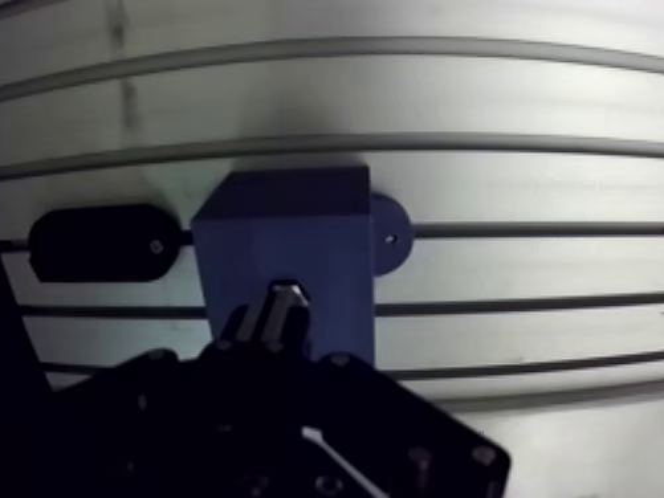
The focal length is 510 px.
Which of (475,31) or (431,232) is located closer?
(475,31)

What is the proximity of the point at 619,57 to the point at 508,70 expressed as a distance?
0.226 feet

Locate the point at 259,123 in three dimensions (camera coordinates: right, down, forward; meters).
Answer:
(-0.038, -0.064, 0.255)

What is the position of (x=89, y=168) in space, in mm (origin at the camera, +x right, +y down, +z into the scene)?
(-142, -47, 271)

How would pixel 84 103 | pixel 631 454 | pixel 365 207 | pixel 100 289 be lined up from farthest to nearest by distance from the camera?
pixel 631 454
pixel 100 289
pixel 84 103
pixel 365 207

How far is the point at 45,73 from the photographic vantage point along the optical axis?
245mm

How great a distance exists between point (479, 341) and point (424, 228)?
83mm

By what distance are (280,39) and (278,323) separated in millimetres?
151

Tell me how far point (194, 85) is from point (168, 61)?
0.068ft

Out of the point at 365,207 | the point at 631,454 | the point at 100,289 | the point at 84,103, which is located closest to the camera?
the point at 365,207

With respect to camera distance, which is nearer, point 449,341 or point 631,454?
point 449,341

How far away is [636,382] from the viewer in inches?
12.37

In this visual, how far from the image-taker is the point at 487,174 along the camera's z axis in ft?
0.849

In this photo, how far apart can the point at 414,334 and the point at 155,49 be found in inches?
8.70

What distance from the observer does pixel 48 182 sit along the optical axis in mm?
274

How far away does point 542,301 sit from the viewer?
29.3 centimetres

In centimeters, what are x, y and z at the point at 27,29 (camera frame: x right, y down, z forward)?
(-17.7, -12.6, 23.4)

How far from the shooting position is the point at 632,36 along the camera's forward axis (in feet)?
0.718

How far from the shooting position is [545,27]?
0.731 feet

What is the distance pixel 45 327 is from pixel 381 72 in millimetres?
282

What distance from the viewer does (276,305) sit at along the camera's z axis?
16.8 cm

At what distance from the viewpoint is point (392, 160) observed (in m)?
0.260

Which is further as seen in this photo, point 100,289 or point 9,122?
point 100,289
